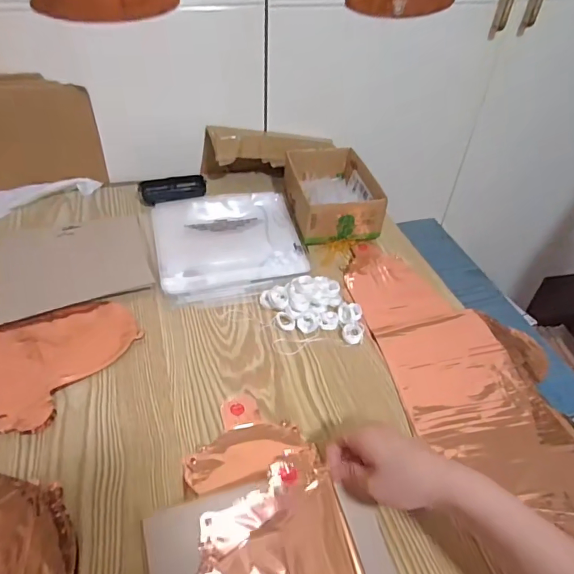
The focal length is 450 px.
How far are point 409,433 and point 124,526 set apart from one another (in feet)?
0.94

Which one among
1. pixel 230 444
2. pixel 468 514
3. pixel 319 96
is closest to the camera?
pixel 468 514

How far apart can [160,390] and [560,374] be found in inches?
19.39

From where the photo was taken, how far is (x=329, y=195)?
75.2 cm

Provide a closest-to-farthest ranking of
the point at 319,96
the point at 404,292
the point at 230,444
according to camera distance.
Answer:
the point at 230,444
the point at 404,292
the point at 319,96

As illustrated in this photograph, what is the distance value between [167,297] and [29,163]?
1.300ft

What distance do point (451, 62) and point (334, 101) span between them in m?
0.25

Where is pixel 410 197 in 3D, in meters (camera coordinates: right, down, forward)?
(0.304, -0.220, 1.102)

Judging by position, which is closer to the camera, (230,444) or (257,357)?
(230,444)

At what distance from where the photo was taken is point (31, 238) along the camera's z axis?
2.196 ft

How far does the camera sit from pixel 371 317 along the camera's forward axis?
0.59m

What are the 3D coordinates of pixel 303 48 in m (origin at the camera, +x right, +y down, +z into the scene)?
(0.034, -0.495, 0.940)

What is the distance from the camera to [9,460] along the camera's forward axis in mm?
421

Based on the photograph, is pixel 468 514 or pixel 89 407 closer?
pixel 468 514

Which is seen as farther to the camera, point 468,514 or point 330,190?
point 330,190

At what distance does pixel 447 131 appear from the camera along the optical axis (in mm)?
1005

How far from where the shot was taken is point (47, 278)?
60.6 centimetres

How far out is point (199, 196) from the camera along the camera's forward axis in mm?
785

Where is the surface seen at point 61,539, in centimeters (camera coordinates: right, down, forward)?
(-19.0, 21.3, 37.2)

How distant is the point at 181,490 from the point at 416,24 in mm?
944

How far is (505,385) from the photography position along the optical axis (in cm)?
51.4

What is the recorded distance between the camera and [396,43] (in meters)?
0.94

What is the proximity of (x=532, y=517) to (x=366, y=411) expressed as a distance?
0.19 metres
